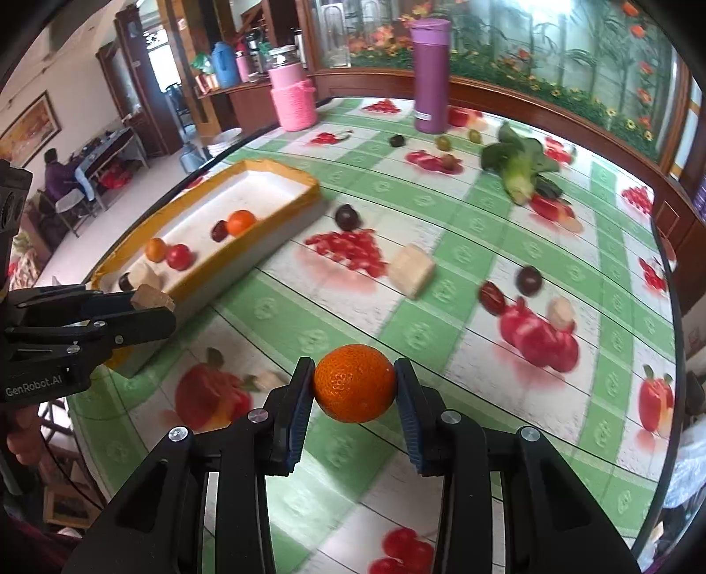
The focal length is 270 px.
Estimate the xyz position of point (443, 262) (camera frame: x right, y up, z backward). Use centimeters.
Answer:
(8.6, 3.0, -24.1)

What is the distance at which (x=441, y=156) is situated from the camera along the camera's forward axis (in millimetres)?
357

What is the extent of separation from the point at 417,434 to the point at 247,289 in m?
0.22

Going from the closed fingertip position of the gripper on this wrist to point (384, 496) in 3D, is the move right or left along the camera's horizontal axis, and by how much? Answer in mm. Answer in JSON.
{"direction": "right", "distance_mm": 21}

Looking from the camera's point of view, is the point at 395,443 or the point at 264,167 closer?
the point at 395,443

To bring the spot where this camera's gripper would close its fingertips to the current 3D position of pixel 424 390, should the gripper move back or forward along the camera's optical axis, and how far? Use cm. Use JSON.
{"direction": "back", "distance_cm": 3.6}

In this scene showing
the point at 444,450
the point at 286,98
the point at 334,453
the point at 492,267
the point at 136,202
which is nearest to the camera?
the point at 444,450

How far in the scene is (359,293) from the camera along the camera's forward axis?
232 millimetres

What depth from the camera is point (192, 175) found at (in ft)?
1.35

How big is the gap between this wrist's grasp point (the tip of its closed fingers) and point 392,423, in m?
0.07

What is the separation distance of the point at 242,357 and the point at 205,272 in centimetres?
8.0

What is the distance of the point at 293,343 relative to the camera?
0.21 metres

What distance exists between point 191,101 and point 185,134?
7.100 ft

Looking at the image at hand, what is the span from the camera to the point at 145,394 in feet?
0.62

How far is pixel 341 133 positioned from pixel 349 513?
0.53 meters

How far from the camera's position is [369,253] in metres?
0.26

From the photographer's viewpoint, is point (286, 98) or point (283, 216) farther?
point (286, 98)

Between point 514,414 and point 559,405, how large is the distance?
4.4cm

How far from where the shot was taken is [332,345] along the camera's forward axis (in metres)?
0.21

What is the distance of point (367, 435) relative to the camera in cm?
16.6

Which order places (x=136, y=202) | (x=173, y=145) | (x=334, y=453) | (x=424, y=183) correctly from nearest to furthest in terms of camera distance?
(x=334, y=453) < (x=424, y=183) < (x=136, y=202) < (x=173, y=145)

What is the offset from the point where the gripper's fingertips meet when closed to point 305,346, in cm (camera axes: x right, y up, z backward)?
(-3.7, -0.4, -8.0)

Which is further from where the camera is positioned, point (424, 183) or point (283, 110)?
point (283, 110)

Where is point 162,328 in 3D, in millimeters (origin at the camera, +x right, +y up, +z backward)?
(-107, -19, -126)

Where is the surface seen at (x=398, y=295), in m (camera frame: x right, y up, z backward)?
(0.040, 0.000, -0.227)

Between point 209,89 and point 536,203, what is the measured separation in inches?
84.04

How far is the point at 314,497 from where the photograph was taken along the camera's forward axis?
0.14m
